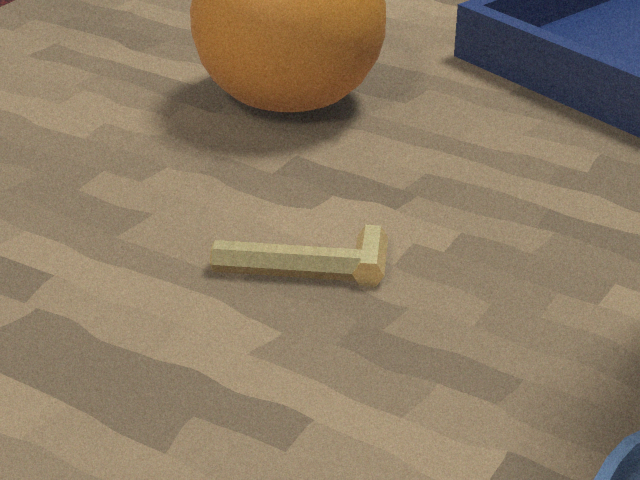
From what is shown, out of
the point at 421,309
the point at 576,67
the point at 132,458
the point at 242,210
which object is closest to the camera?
the point at 132,458

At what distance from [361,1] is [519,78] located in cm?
8.0

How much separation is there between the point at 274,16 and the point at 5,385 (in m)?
0.149

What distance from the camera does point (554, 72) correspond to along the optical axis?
1.399 ft

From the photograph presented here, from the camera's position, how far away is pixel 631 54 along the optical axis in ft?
1.502

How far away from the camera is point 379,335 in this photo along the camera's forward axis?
31.4 cm

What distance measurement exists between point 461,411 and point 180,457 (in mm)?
67

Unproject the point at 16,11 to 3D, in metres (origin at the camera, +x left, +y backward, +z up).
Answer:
(0.124, -0.495, 0.093)

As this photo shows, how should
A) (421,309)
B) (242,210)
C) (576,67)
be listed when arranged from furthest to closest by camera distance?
(576,67) > (242,210) > (421,309)

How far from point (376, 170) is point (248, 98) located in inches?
2.00

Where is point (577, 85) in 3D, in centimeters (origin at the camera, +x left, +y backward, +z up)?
(-8.9, -42.0, 5.3)

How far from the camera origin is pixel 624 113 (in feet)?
1.341

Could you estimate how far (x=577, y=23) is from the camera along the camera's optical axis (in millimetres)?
483

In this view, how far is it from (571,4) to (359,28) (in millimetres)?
134

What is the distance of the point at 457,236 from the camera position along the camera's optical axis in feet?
1.162

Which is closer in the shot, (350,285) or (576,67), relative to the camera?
(350,285)

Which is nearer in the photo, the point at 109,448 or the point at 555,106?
the point at 109,448

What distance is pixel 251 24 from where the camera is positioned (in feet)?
1.255

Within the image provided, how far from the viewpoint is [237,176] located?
1.255 ft

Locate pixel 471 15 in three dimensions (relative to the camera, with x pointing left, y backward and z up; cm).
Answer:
(-5.6, -44.8, 8.3)

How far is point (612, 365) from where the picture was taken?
304 millimetres

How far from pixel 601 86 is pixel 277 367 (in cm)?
17.4

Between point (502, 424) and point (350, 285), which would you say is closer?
point (502, 424)
